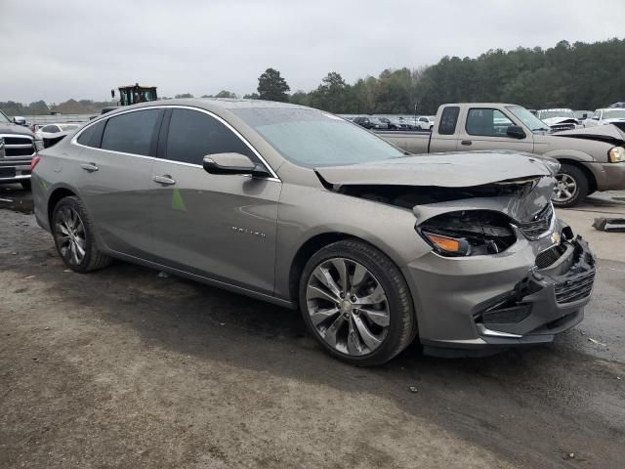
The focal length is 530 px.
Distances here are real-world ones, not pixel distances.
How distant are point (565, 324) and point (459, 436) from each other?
41.9 inches

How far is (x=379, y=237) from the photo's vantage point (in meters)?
3.00

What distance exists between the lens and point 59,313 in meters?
4.13

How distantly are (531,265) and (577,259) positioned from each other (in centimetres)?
74

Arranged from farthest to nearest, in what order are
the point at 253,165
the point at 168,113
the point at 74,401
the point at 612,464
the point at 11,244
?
1. the point at 11,244
2. the point at 168,113
3. the point at 253,165
4. the point at 74,401
5. the point at 612,464

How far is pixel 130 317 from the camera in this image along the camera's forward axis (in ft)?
13.4

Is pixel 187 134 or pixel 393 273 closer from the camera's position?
pixel 393 273

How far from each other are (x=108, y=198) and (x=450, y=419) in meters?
3.26

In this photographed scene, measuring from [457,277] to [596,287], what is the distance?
271 cm

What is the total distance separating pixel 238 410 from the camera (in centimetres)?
279

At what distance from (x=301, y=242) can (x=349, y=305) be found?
19.5 inches

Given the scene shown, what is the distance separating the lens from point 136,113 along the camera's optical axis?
4562 mm

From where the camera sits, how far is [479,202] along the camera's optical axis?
3.02m

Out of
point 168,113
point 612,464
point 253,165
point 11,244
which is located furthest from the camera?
point 11,244

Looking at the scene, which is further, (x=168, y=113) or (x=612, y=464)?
(x=168, y=113)

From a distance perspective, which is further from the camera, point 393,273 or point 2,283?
point 2,283

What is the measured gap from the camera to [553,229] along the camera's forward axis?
3426 mm

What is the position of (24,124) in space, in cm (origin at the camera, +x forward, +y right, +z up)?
(1164, -631, 241)

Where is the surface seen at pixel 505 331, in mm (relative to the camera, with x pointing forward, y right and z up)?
(2920, 1062, -535)

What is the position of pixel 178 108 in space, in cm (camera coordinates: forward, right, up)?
(420, -106, 99)

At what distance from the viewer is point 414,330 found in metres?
3.05

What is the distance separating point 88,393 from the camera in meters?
2.96

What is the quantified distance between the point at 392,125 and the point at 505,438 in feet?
110
